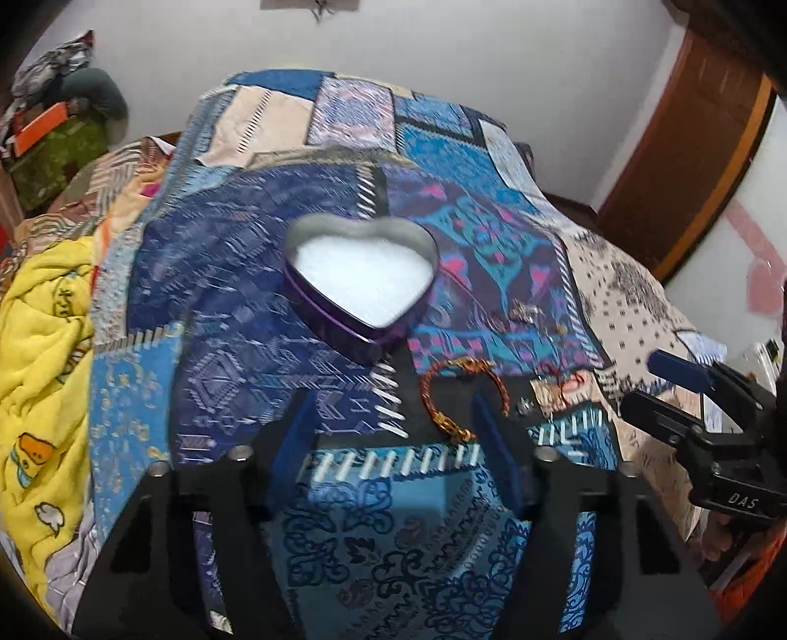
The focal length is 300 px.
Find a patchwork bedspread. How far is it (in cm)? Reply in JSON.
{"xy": [397, 536], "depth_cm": 10.9}
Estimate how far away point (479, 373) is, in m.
0.184
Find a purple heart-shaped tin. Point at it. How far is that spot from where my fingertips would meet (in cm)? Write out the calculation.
Where the fingertips would meet: at (394, 396), depth: about 13.1 cm
Purple heart-shaped tin: at (364, 343), depth: about 15.5 cm
Forward = object depth - fingertip depth = 15.5 - 13.1 = 2.4 cm
Right of the fingertips: about -1.5 cm
Down from the fingertips: about -2.1 cm
Distance = sqrt(forward^2 + right^2 + down^2) = sqrt(2.4^2 + (-1.5)^2 + (-2.1)^2) = 3.5 cm
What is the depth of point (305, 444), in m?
0.094
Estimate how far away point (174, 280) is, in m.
0.166
